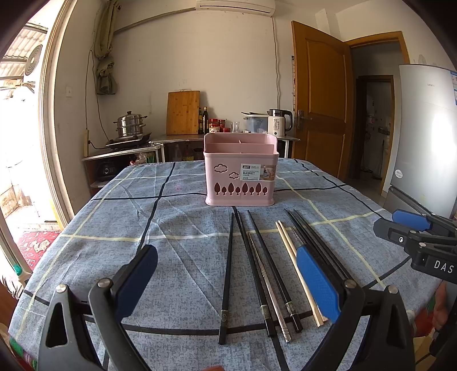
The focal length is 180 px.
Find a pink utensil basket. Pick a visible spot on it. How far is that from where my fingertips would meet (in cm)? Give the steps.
Where the fingertips would meet: pixel (225, 242), depth: about 13.1 cm
Pink utensil basket: pixel (240, 161), depth: about 32.3 cm
Ahead = object depth - fingertip depth = 32.3 - 13.1 = 19.2 cm
Right of the fingertips: about 2.7 cm
Down from the fingertips: about -9.9 cm
Straight-line distance = sqrt(ahead^2 + right^2 + down^2) = sqrt(19.2^2 + 2.7^2 + (-9.9)^2) = 21.8 cm
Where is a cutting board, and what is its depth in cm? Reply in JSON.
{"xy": [183, 103], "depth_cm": 144.0}
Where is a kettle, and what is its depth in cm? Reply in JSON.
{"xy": [276, 120], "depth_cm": 124.6}
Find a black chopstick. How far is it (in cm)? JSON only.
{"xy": [262, 299], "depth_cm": 16.3}
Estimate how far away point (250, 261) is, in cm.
21.8
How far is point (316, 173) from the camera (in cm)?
55.2
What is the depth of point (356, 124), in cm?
226.4
